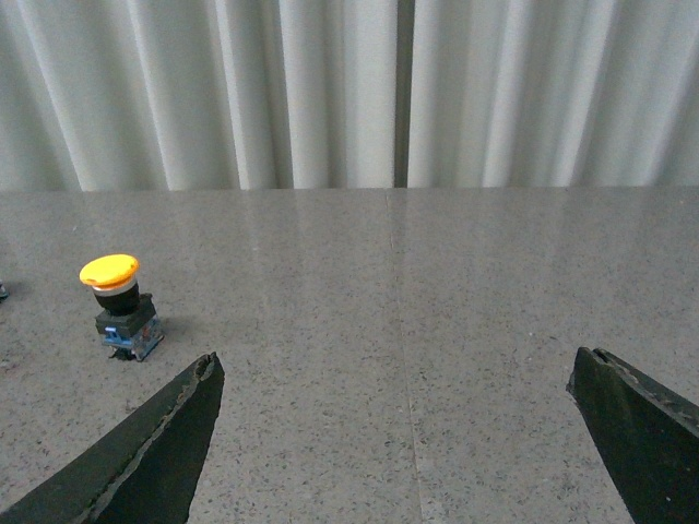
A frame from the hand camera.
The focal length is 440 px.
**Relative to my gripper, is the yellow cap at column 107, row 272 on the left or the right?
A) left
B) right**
A

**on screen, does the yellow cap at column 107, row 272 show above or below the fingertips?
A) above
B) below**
A

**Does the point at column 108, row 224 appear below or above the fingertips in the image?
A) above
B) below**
A

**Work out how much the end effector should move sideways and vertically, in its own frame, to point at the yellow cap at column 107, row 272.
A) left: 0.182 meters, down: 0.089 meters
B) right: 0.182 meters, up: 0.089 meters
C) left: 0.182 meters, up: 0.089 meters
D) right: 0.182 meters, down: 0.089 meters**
A

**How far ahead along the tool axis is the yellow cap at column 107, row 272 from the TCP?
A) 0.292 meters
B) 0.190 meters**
B

